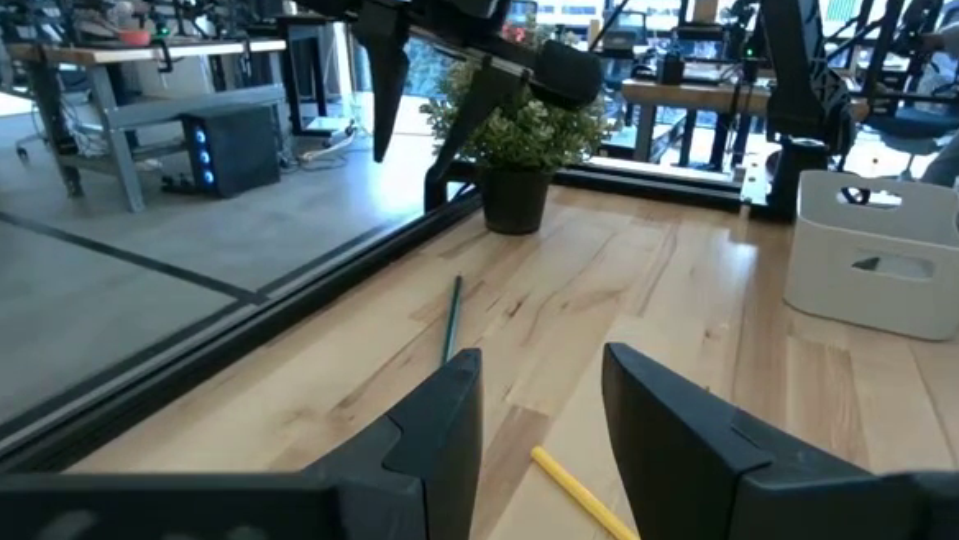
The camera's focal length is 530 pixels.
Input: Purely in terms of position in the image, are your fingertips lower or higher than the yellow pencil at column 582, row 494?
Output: higher
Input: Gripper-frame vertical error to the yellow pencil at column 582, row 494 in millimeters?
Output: down: 151
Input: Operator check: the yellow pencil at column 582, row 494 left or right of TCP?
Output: right
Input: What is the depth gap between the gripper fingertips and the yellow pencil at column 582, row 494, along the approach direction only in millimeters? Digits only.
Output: 130
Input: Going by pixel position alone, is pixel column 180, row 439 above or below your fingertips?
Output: below
